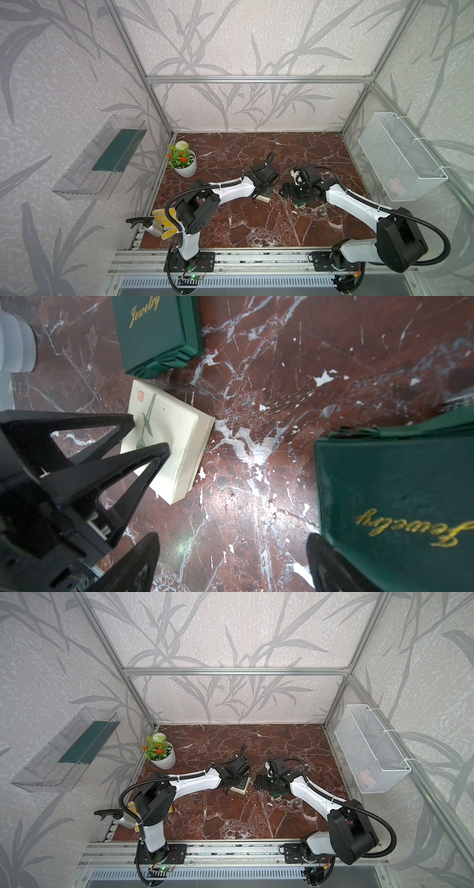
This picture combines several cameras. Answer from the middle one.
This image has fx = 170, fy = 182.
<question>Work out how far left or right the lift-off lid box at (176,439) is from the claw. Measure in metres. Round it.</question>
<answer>0.05m to the left.</answer>
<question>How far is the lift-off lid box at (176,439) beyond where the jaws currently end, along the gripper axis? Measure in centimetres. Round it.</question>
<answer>About 8cm.</answer>
